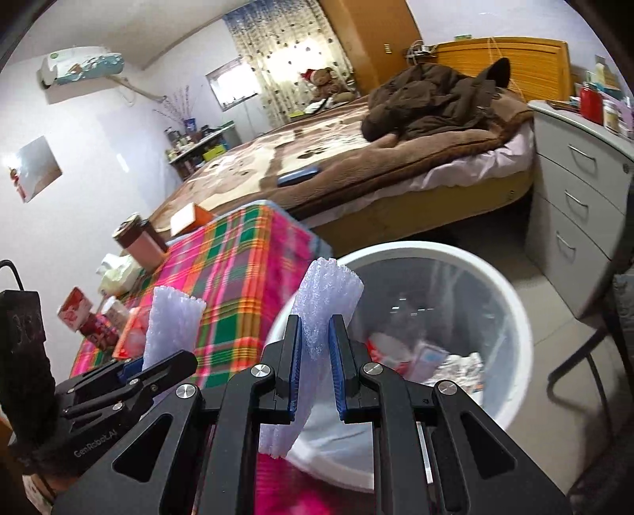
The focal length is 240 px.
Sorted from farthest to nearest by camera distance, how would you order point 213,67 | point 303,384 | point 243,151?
point 213,67
point 243,151
point 303,384

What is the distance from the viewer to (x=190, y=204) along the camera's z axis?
570 mm

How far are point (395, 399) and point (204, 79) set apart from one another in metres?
3.065

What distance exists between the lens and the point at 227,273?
0.356 metres

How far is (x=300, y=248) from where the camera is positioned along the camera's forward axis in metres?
0.491

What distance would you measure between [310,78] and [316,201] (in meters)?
2.260

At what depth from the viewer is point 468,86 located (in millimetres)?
525

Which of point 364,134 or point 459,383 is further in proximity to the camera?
point 364,134

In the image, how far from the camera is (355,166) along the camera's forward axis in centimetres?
58.8

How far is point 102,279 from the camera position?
48.5cm

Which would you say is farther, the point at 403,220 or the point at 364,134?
the point at 364,134

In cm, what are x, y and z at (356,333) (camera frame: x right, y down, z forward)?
(6.2, 9.4, 31.7)

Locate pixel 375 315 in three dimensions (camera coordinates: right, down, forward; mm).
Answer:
(83, 68, 302)

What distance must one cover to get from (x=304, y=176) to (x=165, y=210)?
2.571 ft

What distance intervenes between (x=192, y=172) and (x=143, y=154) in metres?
0.625

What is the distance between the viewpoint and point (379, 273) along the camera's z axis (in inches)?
10.85

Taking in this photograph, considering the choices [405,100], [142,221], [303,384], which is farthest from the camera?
[405,100]

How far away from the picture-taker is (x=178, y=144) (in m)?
2.182

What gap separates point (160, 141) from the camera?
2041 millimetres

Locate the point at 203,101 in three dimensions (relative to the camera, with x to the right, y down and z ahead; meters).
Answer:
(-1.215, -1.830, 2.124)

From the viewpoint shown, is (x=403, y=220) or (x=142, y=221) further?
(x=403, y=220)

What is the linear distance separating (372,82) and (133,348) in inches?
88.91

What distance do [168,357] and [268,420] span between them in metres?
0.101
